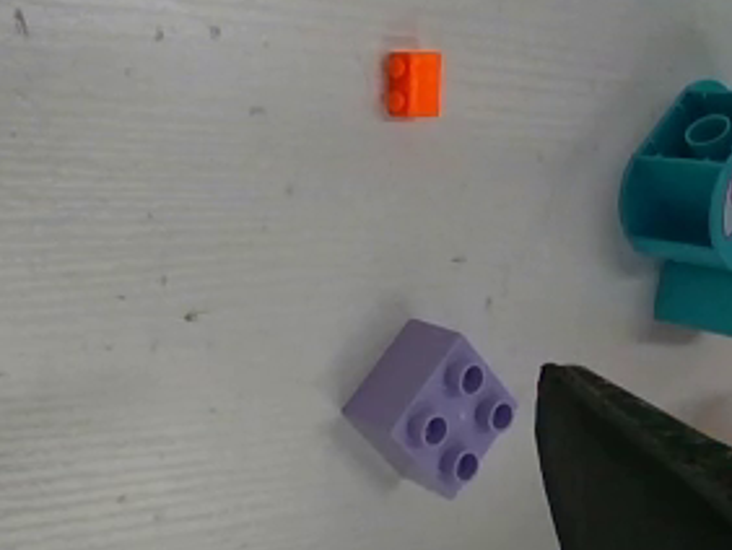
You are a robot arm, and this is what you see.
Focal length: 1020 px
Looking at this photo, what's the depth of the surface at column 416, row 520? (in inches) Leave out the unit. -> 11.1
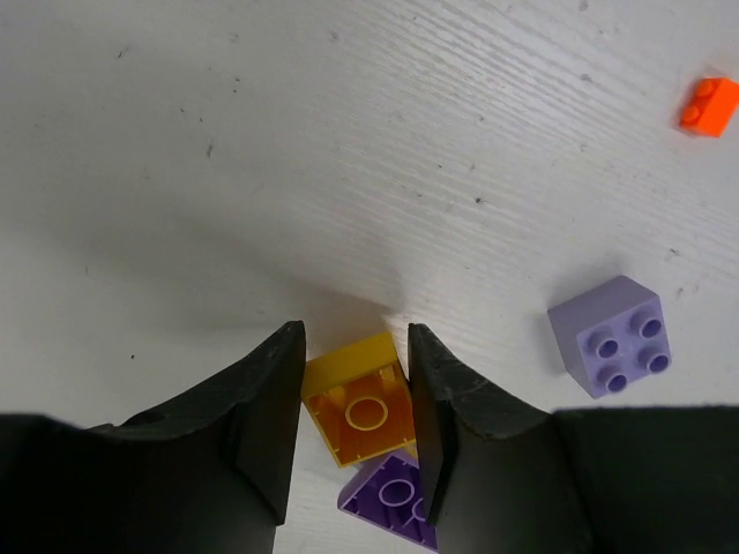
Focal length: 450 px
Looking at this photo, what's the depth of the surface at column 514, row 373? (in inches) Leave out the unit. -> 7.0
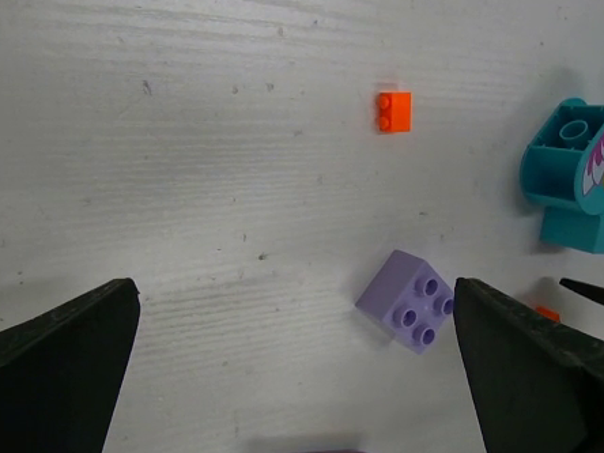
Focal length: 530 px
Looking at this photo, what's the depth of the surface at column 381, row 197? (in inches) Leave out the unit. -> 8.9
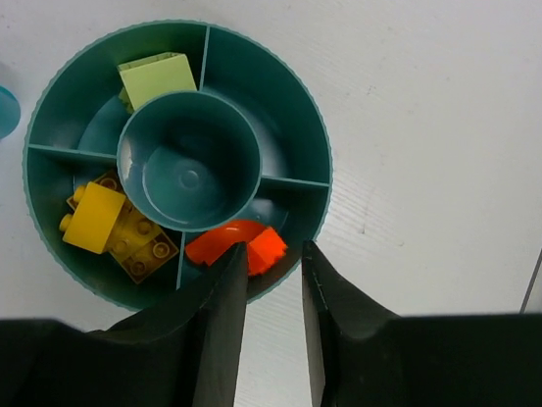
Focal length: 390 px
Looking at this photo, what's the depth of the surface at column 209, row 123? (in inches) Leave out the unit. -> 8.3
